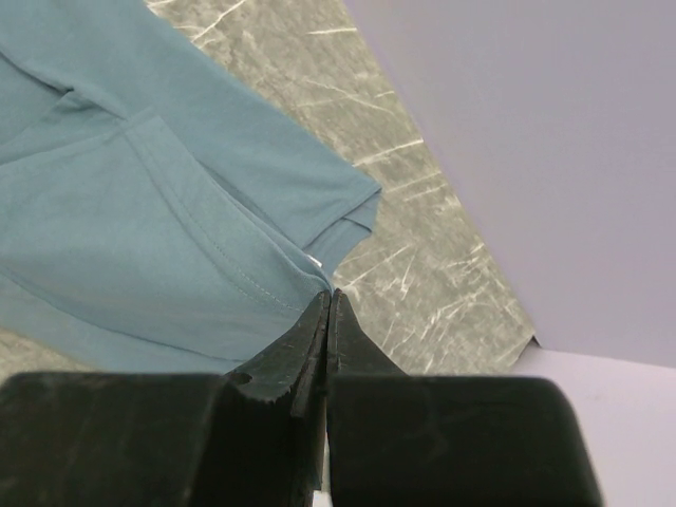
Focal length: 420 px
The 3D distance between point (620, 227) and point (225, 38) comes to 431 millimeters.
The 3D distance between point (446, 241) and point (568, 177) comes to 158 millimeters.
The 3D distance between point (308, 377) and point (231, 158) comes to 350 millimeters.
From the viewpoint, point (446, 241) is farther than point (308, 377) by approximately 445 millimeters.
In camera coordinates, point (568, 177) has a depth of 416 millimeters.
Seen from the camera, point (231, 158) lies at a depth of 394 millimeters.
